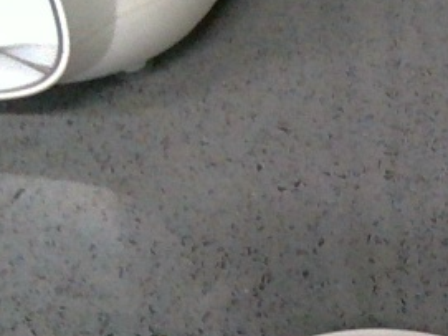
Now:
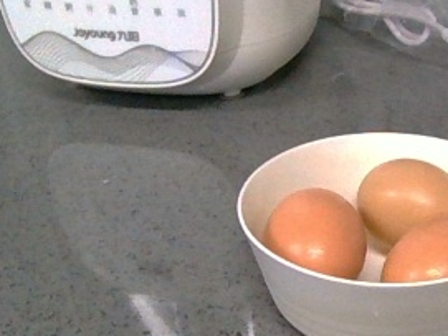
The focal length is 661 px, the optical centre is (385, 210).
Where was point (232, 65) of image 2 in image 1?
[113, 44]
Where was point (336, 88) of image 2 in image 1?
[299, 36]
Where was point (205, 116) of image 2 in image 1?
[90, 125]
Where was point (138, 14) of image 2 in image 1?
out of view
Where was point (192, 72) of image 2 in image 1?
[43, 74]
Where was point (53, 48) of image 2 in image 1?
out of view
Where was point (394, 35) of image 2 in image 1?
out of view
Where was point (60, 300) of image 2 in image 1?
out of view
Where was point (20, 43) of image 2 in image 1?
out of view
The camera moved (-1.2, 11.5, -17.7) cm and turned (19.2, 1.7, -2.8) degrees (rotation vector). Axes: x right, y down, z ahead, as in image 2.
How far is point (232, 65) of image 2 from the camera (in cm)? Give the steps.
Match in image 1: (113, 44)
Lens distortion: small
Corrected for the turn = (113, 44) rotated by (-19.2, -1.7, 2.8) degrees = (101, 255)
Disparity in y = 255 - 65 = 190 px
Pixels from centre = 255 - 210 = 45 px
Depth = (focal length * move down - pixels from centre * move ahead) / disparity = (661 * 11.5 - 45 * (-17.7)) / 190 = (7601.5 - (-796.5)) / 190 = 8398 / 190 = 44.2 cm
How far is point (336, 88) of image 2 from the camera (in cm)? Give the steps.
Match in image 1: (299, 36)
Lens distortion: small
Corrected for the turn = (299, 36) rotated by (-19.2, -1.7, 2.8) degrees = (285, 257)
Disparity in y = 257 - 88 = 169 px
Pixels from centre = 257 - 210 = 47 px
Depth = (focal length * move down - pixels from centre * move ahead) / disparity = (661 * 11.5 - 47 * (-17.7)) / 169 = (7601.5 - (-831.9)) / 169 = 8433.4 / 169 = 49.9 cm
